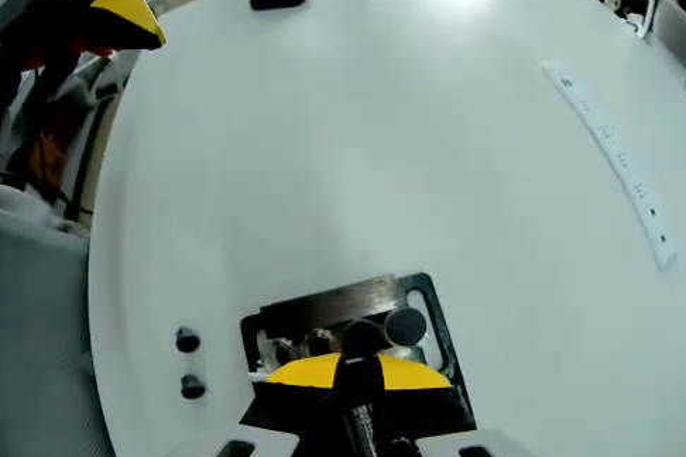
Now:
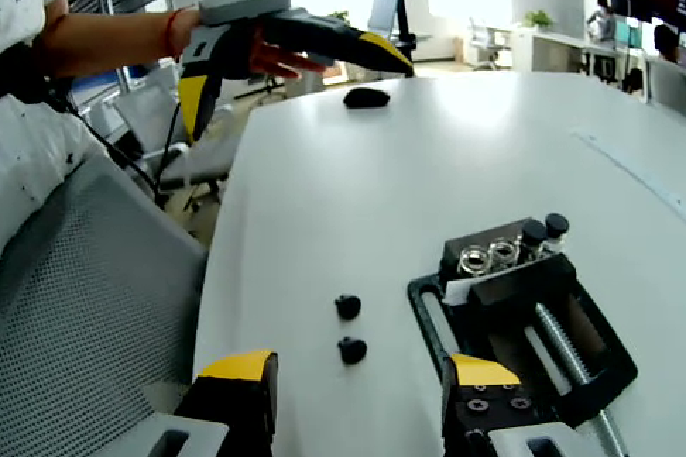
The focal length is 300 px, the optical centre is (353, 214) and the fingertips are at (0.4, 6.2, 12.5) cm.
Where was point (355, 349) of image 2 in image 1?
[191, 390]
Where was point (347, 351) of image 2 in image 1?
[186, 392]
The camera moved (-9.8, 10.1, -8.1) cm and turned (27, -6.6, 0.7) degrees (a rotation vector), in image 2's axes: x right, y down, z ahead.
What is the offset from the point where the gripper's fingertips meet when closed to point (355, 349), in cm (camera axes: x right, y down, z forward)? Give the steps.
Match in image 1: (191, 390)
Lens distortion: too large to triangulate
Estimated depth ≈ 17.9 cm
Right of the camera ≈ 0.1 cm
Down from the camera ≈ 8.7 cm
From the fingertips = (right, down, depth) − fingertips = (0.1, 8.7, 17.9) − (0.4, 6.2, 12.5) = (-0.3, 2.5, 5.4) cm
Is that point where the fingertips would close? no
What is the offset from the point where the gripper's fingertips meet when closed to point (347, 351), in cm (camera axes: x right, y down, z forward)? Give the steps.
Match in image 1: (186, 392)
Lens distortion: too large to triangulate
Estimated depth ≈ 17.8 cm
Right of the camera ≈ -0.4 cm
Down from the camera ≈ 8.8 cm
From the fingertips = (right, down, depth) − fingertips = (-0.4, 8.8, 17.8) − (0.4, 6.2, 12.5) = (-0.8, 2.6, 5.3) cm
Is that point where the fingertips would close? no
